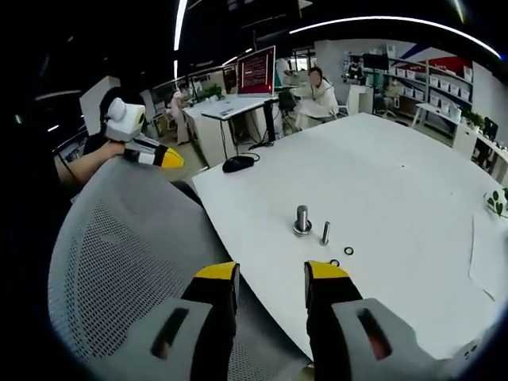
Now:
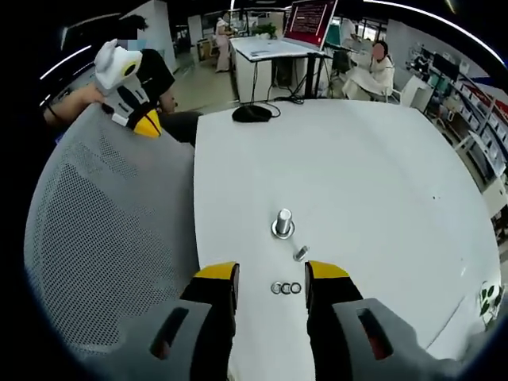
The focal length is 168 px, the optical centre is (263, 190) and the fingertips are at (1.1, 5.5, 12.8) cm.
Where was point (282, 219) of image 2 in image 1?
[302, 214]
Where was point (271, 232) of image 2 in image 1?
[292, 231]
